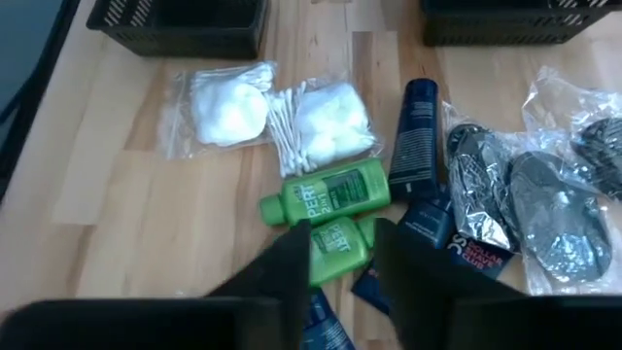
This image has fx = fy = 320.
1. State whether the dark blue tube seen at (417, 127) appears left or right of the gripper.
It's right for the dark blue tube seen at (417, 127).
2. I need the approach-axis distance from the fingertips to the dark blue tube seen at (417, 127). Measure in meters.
Approximately 0.152 meters.
